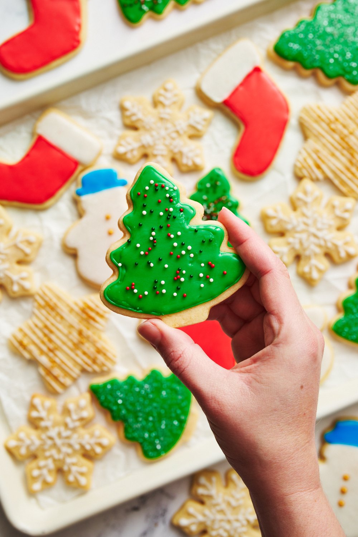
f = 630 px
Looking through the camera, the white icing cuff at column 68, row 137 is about 0.454 m away.
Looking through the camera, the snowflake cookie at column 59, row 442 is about 0.449 m away.
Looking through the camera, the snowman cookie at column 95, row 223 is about 0.451 m away.
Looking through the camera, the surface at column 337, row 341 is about 0.479 m away.
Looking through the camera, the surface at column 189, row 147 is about 0.461 m away.
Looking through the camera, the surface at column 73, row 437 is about 0.449 m away.
